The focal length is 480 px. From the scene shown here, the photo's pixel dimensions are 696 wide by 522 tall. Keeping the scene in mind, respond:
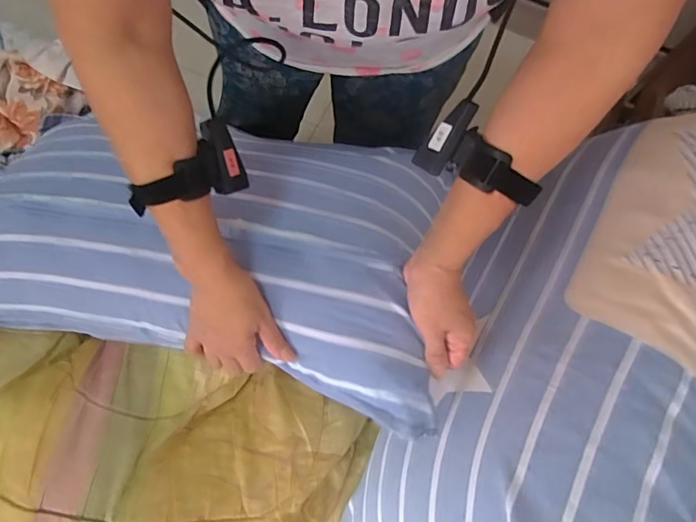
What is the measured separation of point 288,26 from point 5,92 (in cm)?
67.5

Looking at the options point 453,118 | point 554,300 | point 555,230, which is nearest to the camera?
point 453,118

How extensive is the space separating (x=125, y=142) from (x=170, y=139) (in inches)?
1.37

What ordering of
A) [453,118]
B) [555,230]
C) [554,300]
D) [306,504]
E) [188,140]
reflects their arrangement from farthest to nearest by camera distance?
[306,504] → [555,230] → [554,300] → [453,118] → [188,140]

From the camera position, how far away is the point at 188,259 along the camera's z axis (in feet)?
1.429

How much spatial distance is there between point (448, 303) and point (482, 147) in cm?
13.9

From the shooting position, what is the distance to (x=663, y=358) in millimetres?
454

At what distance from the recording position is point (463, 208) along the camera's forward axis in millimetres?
439

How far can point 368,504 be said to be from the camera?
594 mm

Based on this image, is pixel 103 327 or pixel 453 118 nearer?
pixel 453 118

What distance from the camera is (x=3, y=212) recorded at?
54.7cm

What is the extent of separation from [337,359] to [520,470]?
18.9 cm

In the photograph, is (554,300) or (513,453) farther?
(554,300)

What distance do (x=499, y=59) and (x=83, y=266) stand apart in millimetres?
886

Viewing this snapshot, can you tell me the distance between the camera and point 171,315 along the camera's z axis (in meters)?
0.513

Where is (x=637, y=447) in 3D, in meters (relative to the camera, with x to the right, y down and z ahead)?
(0.237, 0.154, 0.424)

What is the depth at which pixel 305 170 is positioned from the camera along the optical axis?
60.9 cm

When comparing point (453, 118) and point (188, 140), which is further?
point (453, 118)

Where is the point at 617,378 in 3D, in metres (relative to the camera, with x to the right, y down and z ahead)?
(0.236, 0.103, 0.452)

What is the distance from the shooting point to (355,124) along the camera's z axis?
744 mm

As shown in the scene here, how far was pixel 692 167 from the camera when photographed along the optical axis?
0.530 m

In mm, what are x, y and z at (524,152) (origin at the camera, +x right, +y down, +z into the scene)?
(139, -87, 402)

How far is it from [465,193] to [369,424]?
0.394m
